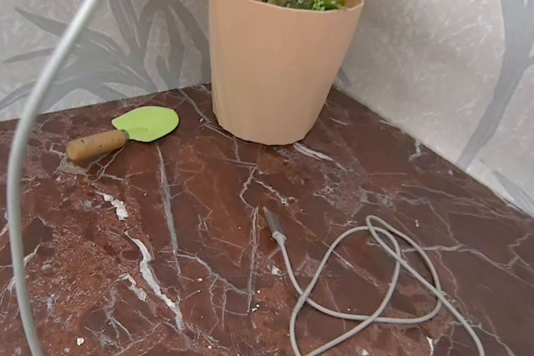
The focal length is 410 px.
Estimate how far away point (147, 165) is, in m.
0.52
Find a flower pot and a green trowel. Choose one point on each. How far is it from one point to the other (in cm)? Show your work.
Flower pot: pixel (278, 49), depth ≈ 47.8 cm
Green trowel: pixel (145, 123), depth ≈ 58.4 cm
Offset across the image ≈ 18.6 cm
Depth offset = 58.4 − 47.8 = 10.6 cm
Distance = √(offset across the image² + depth offset²) = √(18.6² + 10.6²) = 21.4 cm
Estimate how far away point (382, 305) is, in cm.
39.8
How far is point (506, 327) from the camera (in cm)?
40.2
